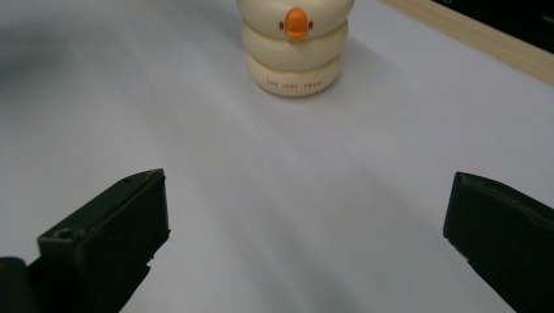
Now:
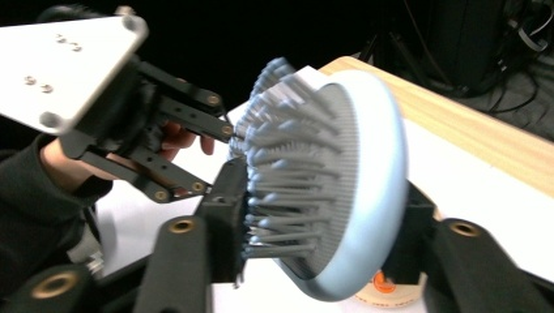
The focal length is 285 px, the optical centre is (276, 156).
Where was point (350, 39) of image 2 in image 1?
out of view
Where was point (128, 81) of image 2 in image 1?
out of view
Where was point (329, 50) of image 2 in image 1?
out of view
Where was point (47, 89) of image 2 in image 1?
out of view
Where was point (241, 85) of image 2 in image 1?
out of view
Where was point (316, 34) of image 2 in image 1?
out of view
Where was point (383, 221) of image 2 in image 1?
moved
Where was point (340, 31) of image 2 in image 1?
out of view
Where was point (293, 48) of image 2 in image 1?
out of view
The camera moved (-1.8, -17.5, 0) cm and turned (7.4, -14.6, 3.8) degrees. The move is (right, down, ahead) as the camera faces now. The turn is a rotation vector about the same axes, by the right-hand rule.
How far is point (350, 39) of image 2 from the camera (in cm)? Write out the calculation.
In image 1: out of view, so can't triangulate
Estimated depth ≈ 131.4 cm
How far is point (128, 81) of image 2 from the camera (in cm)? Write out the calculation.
In image 1: out of view, so can't triangulate
Estimated depth ≈ 18.2 cm
